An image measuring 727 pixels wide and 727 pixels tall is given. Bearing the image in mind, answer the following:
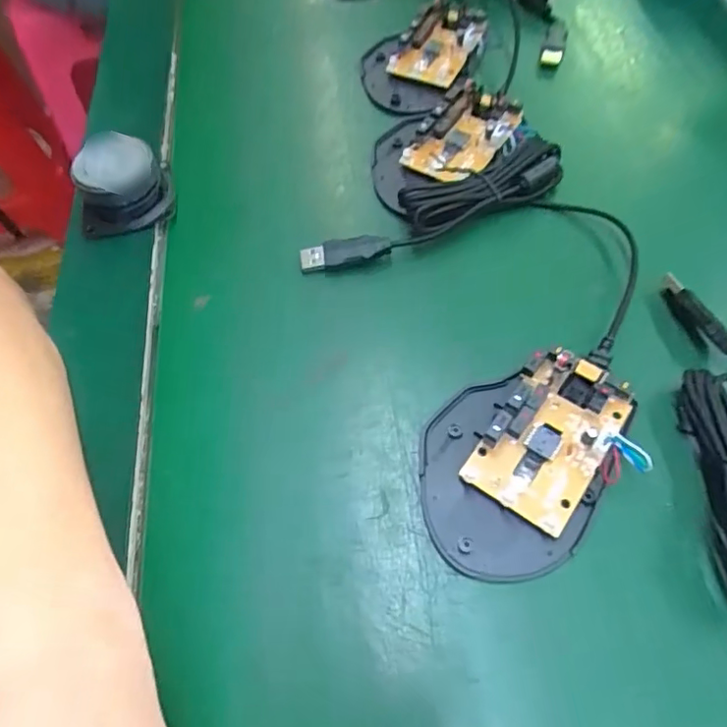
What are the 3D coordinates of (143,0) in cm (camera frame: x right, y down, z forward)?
(-27.4, -45.3, 72.2)

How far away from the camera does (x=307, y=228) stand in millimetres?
309

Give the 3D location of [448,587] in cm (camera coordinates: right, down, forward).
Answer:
(3.2, 8.5, 21.9)

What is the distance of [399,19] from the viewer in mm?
398

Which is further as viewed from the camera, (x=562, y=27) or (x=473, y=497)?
(x=562, y=27)

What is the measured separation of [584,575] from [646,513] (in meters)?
0.037

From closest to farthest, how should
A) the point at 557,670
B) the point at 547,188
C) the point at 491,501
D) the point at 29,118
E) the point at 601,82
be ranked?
the point at 557,670
the point at 491,501
the point at 547,188
the point at 601,82
the point at 29,118

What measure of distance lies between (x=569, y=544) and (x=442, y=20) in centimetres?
34.5

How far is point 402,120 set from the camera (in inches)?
14.08

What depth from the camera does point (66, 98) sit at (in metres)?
1.008

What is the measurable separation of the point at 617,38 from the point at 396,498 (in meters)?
0.347

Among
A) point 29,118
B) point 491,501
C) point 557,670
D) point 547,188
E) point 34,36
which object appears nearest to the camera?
point 557,670

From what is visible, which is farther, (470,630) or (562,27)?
(562,27)

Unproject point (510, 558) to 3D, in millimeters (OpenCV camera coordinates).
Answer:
(56, 75, 222)

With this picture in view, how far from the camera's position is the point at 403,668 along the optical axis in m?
0.206

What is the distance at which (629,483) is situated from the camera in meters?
0.235

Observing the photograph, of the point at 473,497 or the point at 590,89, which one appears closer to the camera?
the point at 473,497

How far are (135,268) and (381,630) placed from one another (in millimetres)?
236

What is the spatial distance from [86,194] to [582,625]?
30.3 cm

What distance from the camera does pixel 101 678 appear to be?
0.146 meters

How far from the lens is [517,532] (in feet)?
0.741

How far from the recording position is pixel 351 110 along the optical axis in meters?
0.366

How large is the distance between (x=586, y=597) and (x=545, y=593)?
0.014m
